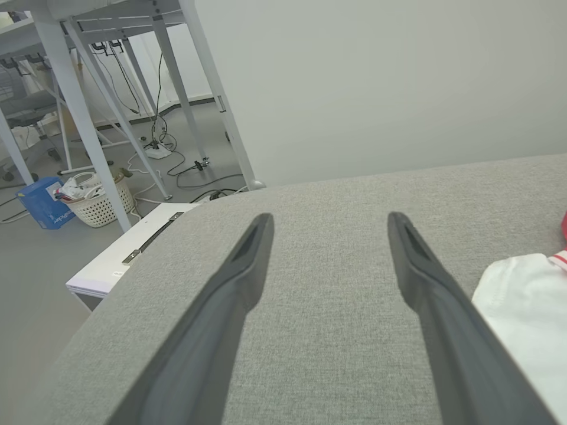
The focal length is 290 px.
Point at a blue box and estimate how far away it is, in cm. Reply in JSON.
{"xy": [49, 211], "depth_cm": 125.2}
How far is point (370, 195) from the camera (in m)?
0.36
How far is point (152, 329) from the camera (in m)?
0.26
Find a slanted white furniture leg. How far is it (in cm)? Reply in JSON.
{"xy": [47, 25], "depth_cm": 71.1}
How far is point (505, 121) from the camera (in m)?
0.55
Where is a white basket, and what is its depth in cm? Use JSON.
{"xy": [94, 211], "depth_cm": 117.2}
